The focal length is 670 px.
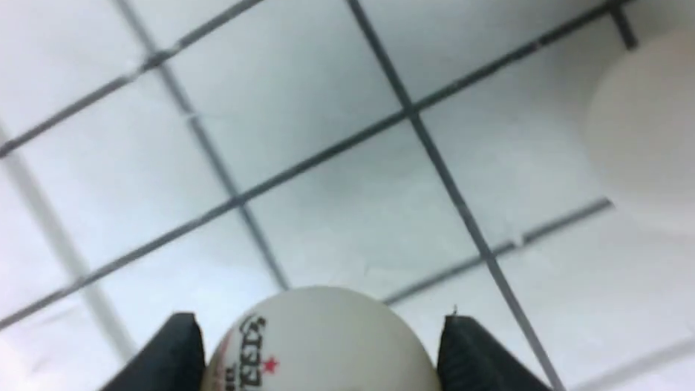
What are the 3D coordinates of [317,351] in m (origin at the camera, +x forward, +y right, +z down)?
(0.091, -0.004, 0.021)

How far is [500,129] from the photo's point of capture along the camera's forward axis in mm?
141

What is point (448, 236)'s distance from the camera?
0.146 meters

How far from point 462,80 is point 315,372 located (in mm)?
76

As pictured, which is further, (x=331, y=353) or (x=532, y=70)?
(x=532, y=70)

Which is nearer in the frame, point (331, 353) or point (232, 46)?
point (331, 353)

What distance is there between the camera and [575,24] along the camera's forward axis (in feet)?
0.450

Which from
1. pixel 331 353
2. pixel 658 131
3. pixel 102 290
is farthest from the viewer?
pixel 102 290

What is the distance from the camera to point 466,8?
0.137 m

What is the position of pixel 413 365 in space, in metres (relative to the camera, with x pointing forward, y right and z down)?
(0.096, 0.009, 0.024)

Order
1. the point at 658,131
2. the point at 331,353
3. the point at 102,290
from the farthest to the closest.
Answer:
the point at 102,290 > the point at 658,131 > the point at 331,353

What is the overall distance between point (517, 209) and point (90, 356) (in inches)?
4.23

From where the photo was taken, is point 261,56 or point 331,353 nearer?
point 331,353

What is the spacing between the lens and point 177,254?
0.154 metres

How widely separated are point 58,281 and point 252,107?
6.5cm

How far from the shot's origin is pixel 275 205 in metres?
0.150

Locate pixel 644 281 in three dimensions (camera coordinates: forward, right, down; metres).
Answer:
(0.145, 0.062, 0.018)

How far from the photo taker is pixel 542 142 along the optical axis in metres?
0.140

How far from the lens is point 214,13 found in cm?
14.2

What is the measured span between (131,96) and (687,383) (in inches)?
5.37

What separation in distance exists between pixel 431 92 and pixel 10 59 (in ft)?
0.314

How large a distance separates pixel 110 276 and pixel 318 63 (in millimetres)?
71

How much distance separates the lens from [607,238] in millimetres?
144
